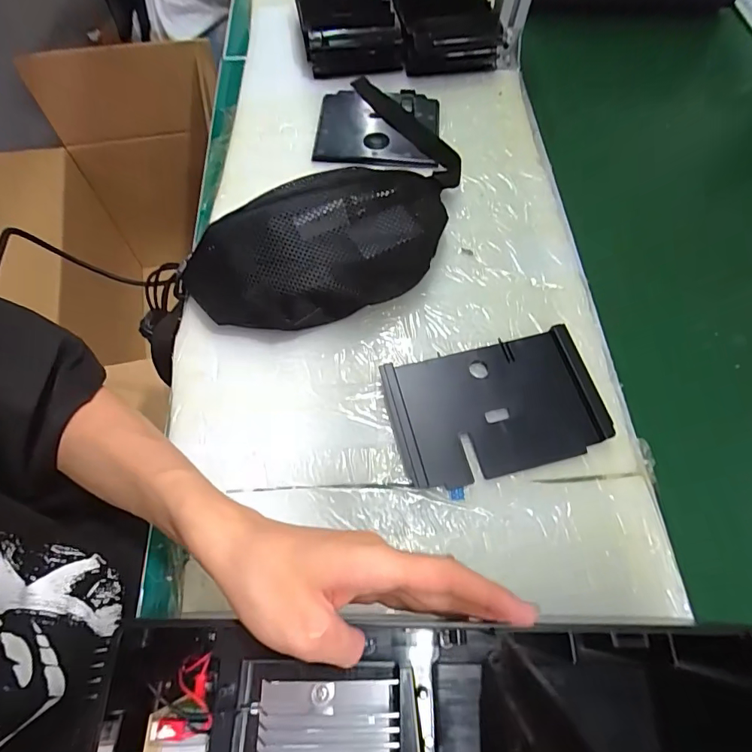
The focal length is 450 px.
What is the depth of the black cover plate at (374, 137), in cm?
58.7
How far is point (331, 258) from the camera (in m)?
0.399
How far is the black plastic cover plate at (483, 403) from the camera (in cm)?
41.8
